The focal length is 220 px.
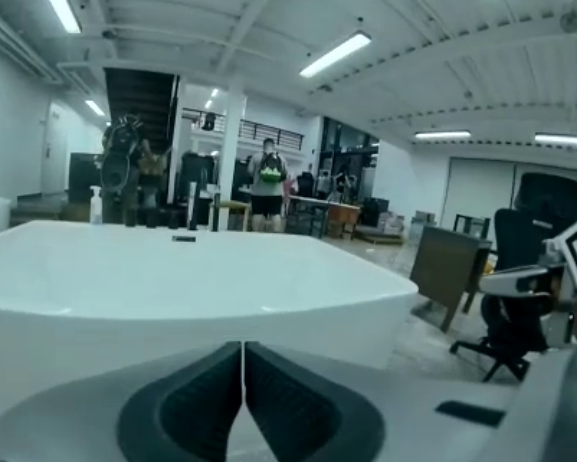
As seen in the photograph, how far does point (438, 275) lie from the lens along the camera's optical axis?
66.69 inches

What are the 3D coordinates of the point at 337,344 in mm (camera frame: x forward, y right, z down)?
(535, 135, 291)

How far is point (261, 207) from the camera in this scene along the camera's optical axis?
10.840 ft

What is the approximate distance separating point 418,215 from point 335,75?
4.201m

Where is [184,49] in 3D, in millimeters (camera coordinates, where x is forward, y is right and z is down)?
(2495, -1427, -2821)

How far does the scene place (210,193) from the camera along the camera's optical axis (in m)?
3.042

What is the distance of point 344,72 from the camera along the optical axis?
10.257 feet

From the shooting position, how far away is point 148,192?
9.516 feet

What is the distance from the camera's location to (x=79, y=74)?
7.390 ft

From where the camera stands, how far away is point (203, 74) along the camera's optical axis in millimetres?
2977

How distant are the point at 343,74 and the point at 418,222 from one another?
4.065m

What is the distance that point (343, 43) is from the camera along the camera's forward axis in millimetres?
2030

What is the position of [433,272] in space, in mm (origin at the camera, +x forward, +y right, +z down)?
(1725, 1229, 338)

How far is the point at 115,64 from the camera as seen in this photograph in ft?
7.348
